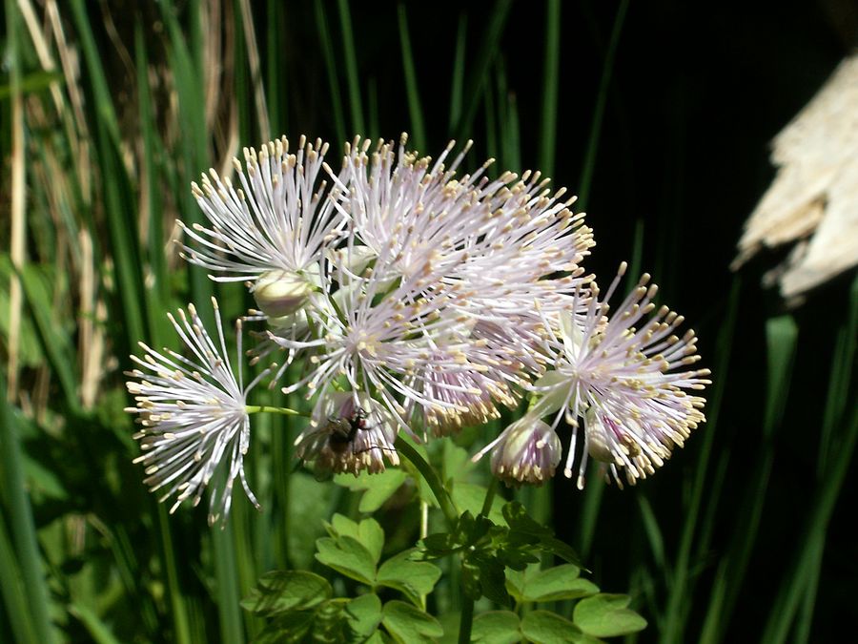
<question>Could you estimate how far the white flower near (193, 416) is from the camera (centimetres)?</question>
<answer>13.5</answer>
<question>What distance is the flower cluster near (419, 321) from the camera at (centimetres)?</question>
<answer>12.8</answer>
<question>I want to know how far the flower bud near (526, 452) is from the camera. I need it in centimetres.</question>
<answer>13.2</answer>
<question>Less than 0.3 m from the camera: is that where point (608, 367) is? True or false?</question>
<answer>true</answer>
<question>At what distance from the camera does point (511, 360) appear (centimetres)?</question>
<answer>13.1</answer>
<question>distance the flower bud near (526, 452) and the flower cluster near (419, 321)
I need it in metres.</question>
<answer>0.016</answer>
